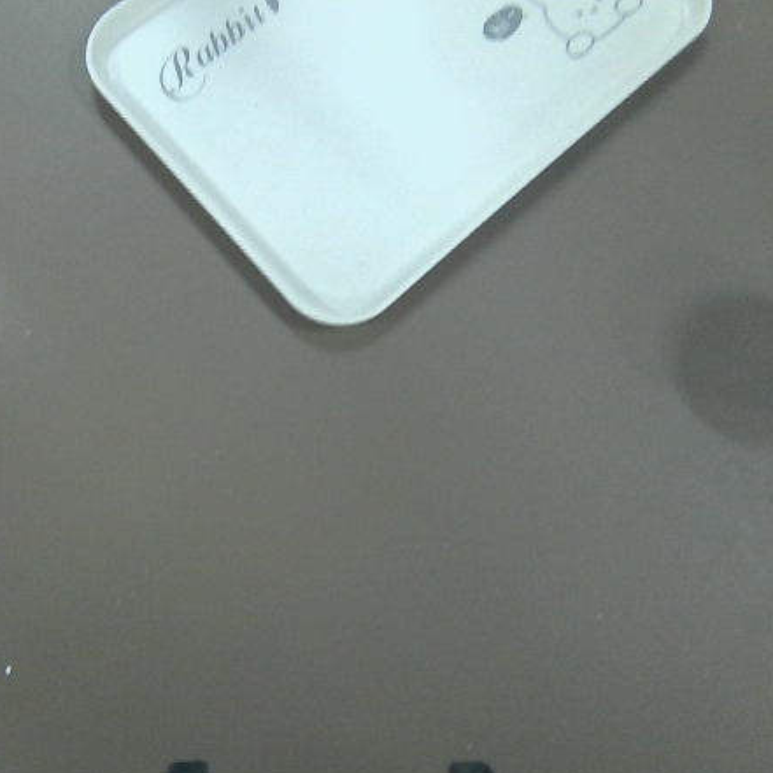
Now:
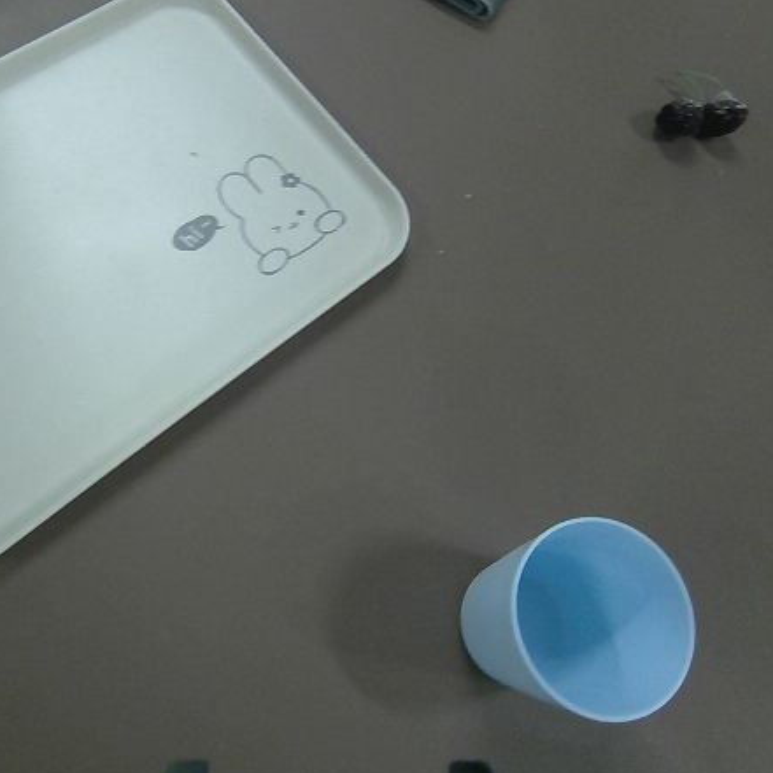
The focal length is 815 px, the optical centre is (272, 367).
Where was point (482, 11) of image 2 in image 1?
out of view
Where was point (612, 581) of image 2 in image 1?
out of view
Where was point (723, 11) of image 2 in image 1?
out of view
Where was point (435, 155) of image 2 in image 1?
out of view
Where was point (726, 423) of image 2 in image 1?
out of view
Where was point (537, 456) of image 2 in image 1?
out of view
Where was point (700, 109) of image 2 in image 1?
out of view
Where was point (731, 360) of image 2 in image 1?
out of view
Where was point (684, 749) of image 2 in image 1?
out of view
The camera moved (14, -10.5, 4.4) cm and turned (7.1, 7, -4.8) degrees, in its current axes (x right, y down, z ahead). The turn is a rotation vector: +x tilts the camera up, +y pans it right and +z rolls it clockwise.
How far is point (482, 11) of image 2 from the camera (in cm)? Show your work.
In image 1: out of view, so can't triangulate
Estimated depth ≈ 51.8 cm
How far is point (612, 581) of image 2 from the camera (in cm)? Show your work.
In image 1: out of view, so can't triangulate
Estimated depth ≈ 36.0 cm
